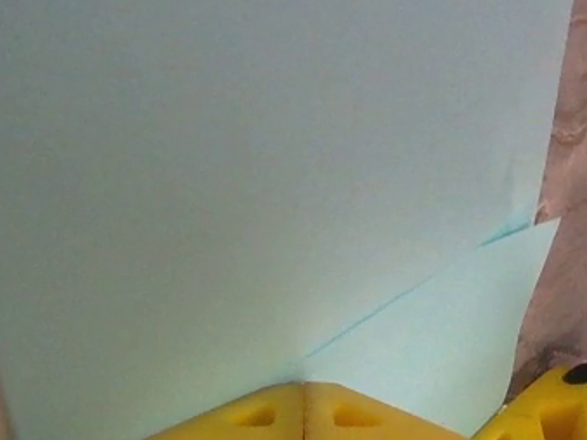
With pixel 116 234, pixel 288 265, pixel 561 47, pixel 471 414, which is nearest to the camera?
pixel 116 234

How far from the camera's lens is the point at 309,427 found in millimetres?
78

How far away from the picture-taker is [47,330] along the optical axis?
0.202 ft

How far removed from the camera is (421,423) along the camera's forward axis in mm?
79

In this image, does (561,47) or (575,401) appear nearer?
(561,47)

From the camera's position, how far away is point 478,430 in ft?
0.51

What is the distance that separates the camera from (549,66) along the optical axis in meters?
0.12

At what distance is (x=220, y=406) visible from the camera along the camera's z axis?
0.08m

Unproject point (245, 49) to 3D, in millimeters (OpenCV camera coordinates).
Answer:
(-5, -17, 66)

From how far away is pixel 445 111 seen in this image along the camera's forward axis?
98 mm

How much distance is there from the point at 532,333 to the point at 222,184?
4.52 inches

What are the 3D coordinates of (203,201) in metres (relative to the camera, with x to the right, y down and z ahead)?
(-0.009, -0.002, 0.069)

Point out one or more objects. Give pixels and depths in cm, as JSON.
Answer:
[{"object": "paper", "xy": [246, 45], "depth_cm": 6.6}]

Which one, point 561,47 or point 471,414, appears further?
point 471,414

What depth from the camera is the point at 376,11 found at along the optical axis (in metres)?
0.08

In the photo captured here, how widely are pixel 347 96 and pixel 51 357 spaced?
4.3 cm

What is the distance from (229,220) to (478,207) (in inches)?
2.27

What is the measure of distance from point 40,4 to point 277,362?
0.181 ft
